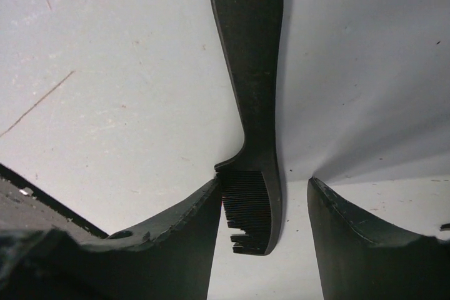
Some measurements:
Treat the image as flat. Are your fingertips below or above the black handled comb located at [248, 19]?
below

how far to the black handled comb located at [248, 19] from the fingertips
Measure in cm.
8.8

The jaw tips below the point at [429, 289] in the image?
no

